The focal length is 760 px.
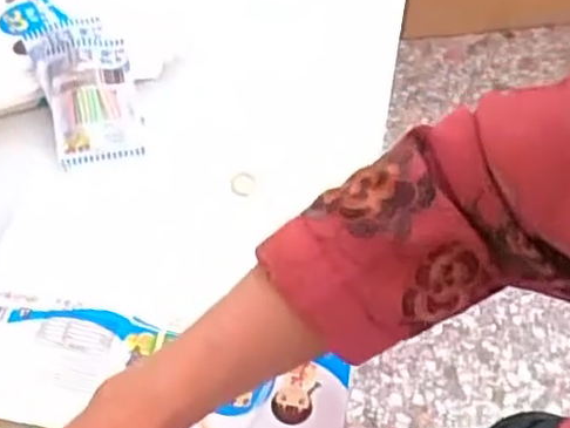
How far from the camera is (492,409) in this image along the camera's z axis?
1.189 m

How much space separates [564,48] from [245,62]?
3.332 feet

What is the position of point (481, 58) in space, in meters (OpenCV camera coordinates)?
(0.468, -0.371, 1.834)

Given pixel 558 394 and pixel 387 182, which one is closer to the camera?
pixel 387 182

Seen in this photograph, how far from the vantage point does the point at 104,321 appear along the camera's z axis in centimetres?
47.2

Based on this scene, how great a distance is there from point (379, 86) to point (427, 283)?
91.2 cm

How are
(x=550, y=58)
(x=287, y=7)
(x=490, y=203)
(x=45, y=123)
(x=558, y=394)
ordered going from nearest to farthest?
(x=490, y=203) < (x=45, y=123) < (x=287, y=7) < (x=558, y=394) < (x=550, y=58)

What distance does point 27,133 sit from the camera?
1.916ft

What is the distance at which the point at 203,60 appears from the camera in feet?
3.754

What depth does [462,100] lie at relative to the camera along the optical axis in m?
1.717

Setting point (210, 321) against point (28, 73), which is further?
point (28, 73)

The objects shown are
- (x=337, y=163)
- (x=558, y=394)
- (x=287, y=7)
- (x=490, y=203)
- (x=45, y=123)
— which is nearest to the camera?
(x=490, y=203)

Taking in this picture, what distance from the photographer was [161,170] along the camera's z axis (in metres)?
0.601

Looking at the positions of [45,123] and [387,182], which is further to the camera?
[45,123]

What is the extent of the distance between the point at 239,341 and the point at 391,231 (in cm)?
8.5

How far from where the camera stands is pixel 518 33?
186.2 centimetres

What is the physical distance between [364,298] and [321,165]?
3.369ft

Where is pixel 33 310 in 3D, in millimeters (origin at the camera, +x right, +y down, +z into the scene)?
(-157, 60, 473)

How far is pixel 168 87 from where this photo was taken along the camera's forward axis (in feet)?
2.065

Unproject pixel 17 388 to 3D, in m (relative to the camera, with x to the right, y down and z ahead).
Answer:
(-0.156, 0.101, 0.439)

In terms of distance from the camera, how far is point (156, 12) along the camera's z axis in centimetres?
102.6

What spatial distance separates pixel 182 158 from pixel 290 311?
293 millimetres

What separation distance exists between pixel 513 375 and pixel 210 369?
98.1cm
